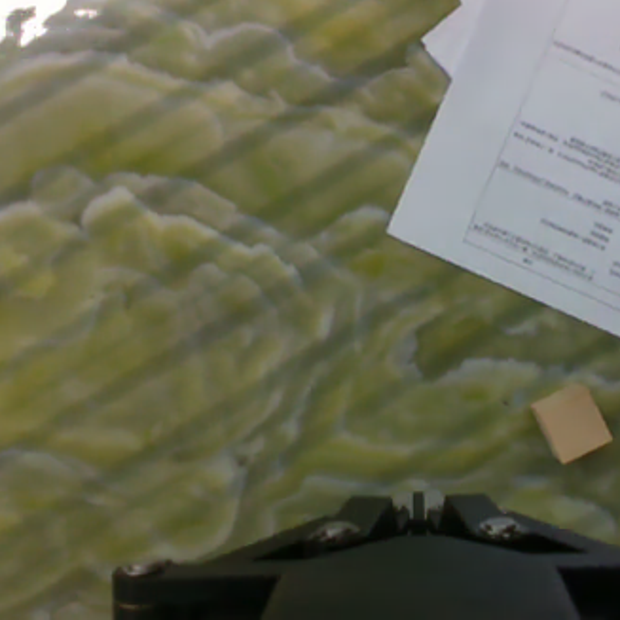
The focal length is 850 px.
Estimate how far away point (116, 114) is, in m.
0.47
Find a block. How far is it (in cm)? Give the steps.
Location: (571, 421)
Edges: (556, 392), (587, 453)
Size in pixels = sqrt((587 - 556)**2 + (453 - 392)**2) = 68 px
Actual size ~ 3.7 cm
Depth = focal length * actual size / size in pixels = 850 * 3.7 / 68 = 46.2 cm
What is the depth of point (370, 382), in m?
0.47
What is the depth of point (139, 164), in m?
0.47
